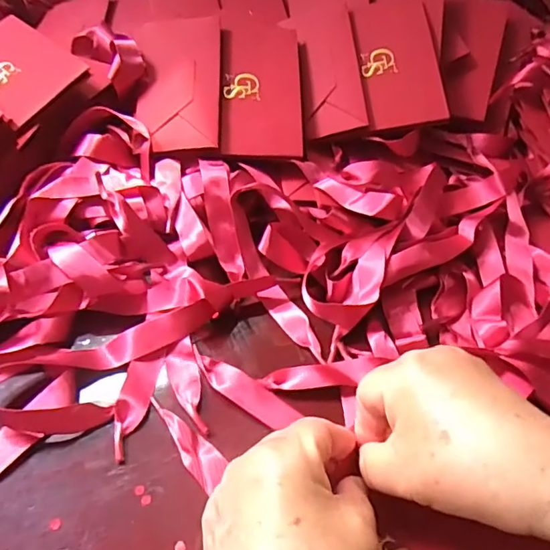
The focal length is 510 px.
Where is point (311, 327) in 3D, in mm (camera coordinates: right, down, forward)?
(26, 38, 368)

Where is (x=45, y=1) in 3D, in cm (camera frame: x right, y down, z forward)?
(-30.3, -36.2, 68.0)

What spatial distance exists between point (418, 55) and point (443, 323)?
0.259 m

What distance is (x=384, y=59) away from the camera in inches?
18.94

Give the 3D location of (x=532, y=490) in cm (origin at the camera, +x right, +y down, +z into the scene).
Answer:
(10.1, 8.4, 20.2)

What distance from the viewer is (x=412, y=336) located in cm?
36.2

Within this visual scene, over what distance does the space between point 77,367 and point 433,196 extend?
30.7 centimetres

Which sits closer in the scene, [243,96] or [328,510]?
[328,510]

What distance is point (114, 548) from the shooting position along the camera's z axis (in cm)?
26.6

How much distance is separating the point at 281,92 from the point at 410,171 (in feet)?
0.448

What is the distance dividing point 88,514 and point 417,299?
262mm

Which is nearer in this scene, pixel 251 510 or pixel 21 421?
pixel 251 510

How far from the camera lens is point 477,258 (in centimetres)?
41.4

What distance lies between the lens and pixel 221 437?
0.307 m

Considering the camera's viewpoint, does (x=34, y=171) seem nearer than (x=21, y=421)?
No

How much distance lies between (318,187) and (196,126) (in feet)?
0.367

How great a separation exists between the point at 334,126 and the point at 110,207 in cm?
20.8

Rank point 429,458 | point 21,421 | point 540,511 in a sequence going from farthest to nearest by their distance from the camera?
point 21,421, point 429,458, point 540,511

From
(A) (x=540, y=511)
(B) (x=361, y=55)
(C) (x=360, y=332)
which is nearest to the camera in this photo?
(A) (x=540, y=511)

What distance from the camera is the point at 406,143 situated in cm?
46.5

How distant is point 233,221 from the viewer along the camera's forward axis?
399mm

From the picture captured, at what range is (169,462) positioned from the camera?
0.298 meters

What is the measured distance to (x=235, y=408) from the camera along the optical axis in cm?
32.0
